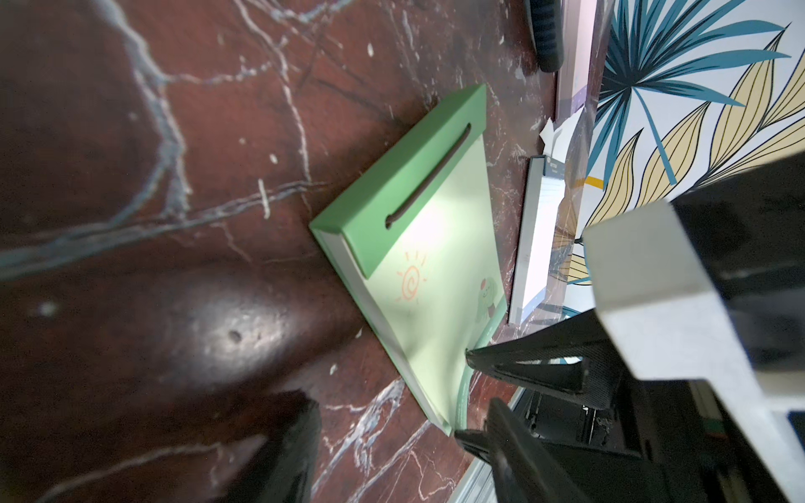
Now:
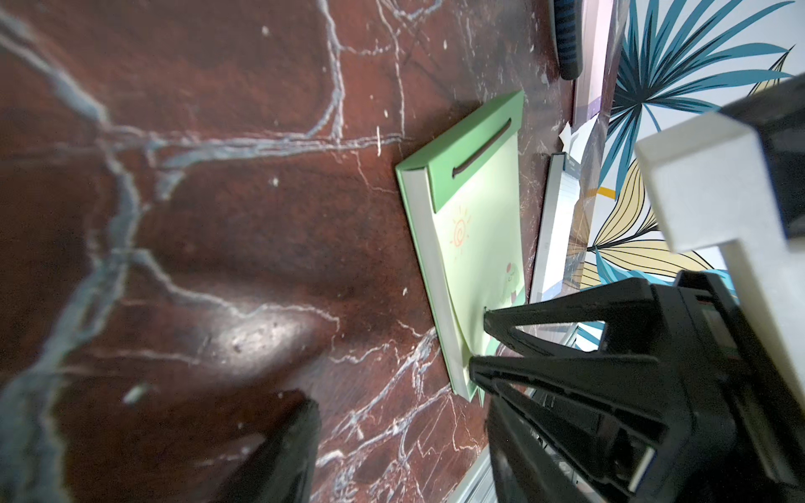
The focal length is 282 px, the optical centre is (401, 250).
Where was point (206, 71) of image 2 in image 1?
out of view
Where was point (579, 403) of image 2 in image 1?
moved
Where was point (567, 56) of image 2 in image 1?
[547, 46]
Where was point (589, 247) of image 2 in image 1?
[576, 238]
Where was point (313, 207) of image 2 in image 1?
[144, 320]
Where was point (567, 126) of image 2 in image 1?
[549, 122]
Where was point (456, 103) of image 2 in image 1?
[394, 123]
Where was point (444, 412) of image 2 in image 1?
[404, 472]
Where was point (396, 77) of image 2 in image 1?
[286, 106]
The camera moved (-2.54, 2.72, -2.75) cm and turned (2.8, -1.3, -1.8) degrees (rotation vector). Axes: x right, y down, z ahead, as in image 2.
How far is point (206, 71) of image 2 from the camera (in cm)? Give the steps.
Same point in image 1: out of view, so can't triangulate
Depth ≈ 6.1 cm
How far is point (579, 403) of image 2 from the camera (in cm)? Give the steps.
Same point in image 1: it moved, so can't triangulate
Depth ≈ 10.7 cm
